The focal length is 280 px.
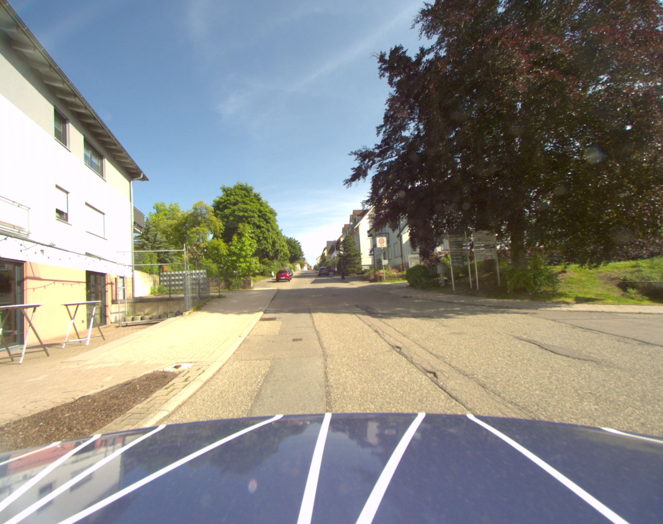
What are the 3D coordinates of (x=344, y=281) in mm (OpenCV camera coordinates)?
(1348, 2194, 30006)

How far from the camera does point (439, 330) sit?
273 inches

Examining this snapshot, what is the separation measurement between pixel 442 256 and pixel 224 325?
72.5ft

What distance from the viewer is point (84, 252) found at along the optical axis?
36.8 ft

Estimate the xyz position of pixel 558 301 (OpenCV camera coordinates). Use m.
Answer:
(8.36, 1.48, 10.25)

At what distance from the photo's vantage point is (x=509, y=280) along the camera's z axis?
36.9ft

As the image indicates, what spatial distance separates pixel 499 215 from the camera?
10693 millimetres

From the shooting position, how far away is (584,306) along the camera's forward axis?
9517mm

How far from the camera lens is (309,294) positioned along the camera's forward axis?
1688 centimetres

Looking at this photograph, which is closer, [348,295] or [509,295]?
[509,295]

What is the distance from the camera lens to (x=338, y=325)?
7.86m

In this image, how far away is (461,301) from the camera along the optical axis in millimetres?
11350

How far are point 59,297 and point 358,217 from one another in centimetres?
4021

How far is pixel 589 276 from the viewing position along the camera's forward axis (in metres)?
12.3

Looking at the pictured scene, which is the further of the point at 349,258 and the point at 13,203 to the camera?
the point at 349,258

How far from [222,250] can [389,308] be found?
18907 mm

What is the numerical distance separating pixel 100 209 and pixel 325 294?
39.0ft

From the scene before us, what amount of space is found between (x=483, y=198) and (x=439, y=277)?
496 cm

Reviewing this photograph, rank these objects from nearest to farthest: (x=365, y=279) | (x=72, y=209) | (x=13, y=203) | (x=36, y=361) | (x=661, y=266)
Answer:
(x=36, y=361), (x=13, y=203), (x=72, y=209), (x=661, y=266), (x=365, y=279)

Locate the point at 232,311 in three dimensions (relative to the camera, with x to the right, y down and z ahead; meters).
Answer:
(-4.14, 2.04, 11.32)

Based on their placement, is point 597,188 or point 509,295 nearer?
point 597,188

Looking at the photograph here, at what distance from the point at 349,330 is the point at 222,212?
25.9 m

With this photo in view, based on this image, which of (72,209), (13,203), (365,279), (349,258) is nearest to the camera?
(13,203)
